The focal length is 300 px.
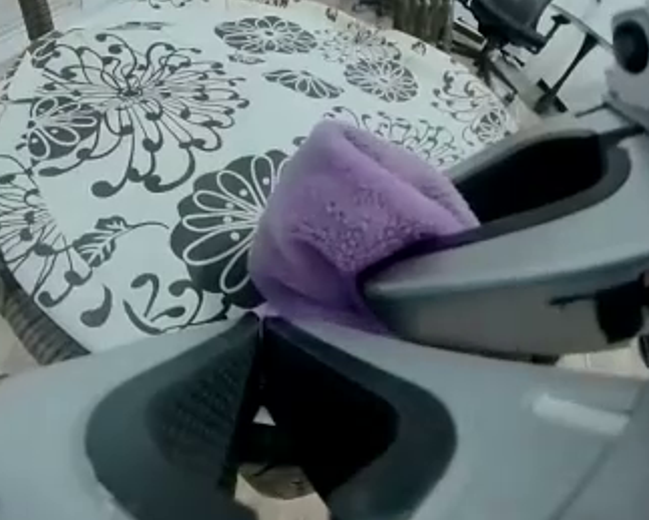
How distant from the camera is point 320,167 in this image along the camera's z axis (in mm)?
86

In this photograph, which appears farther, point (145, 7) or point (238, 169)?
point (145, 7)

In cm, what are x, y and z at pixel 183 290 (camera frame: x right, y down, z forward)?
(-5.1, 1.3, 10.7)

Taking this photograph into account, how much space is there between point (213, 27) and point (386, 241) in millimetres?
265

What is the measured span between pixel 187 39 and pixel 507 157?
24.7 centimetres

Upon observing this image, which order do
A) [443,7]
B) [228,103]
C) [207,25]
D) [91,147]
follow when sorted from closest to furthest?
[91,147]
[228,103]
[207,25]
[443,7]

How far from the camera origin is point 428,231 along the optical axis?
9.0 centimetres

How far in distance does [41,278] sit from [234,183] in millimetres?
93

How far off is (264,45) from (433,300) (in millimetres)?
255

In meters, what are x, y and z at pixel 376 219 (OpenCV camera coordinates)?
(0.015, -0.011, 0.085)

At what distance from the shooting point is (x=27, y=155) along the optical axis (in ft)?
0.297

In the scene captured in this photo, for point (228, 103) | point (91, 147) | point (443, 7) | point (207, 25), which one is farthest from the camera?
point (443, 7)

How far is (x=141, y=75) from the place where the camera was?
15.2 cm

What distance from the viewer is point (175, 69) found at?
0.551 feet

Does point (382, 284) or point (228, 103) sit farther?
point (228, 103)

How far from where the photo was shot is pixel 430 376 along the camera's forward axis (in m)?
0.080

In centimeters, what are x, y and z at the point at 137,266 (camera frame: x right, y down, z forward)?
(-6.8, 0.5, 10.1)

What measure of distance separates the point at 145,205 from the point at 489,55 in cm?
254.7

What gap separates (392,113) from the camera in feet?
0.750

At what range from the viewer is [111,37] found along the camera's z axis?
0.150 meters

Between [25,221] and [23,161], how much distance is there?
1.38 inches

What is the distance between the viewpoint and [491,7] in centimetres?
149.4

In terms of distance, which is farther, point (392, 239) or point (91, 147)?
point (91, 147)
